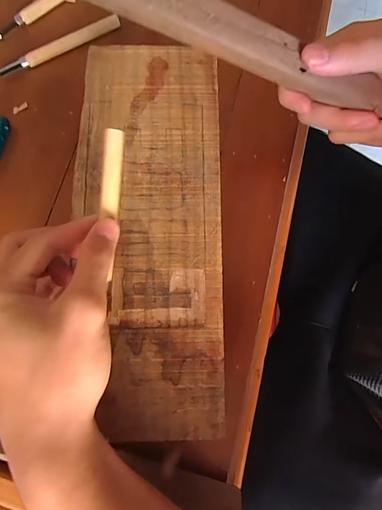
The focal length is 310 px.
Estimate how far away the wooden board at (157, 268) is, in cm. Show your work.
Edges: (142, 47), (152, 440)
Real size ≈ 29.6 cm
Size in the image = √((152 − 142)² + (440 − 47)²) = 393 px
Distance from the camera = focal length × real size / size in the image = 310 × 29.6 / 393 = 23.3 cm
